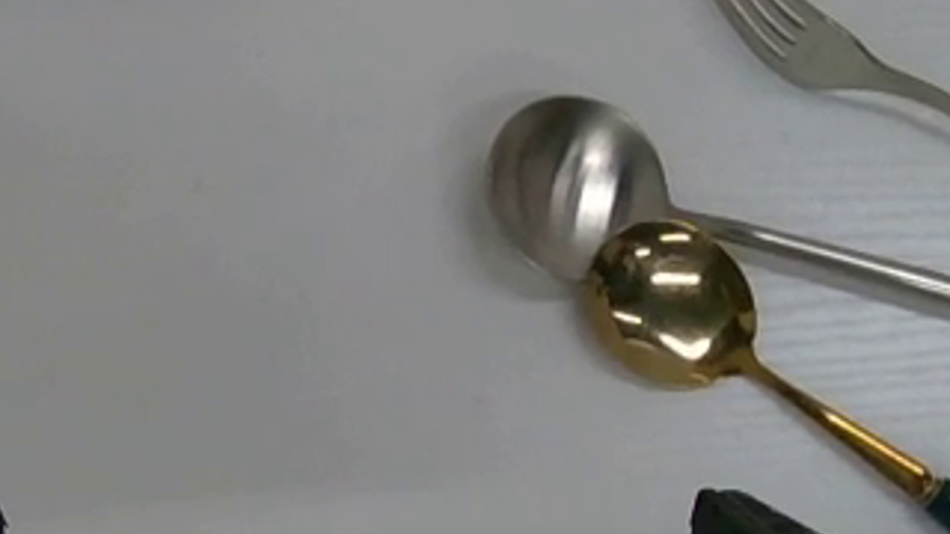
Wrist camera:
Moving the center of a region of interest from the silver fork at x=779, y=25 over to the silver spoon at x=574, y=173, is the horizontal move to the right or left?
Left.
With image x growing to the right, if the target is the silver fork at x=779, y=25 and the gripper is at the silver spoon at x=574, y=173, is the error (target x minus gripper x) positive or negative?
Positive.
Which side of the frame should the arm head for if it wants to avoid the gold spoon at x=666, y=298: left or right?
Left.
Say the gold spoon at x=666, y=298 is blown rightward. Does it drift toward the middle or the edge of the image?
The edge.
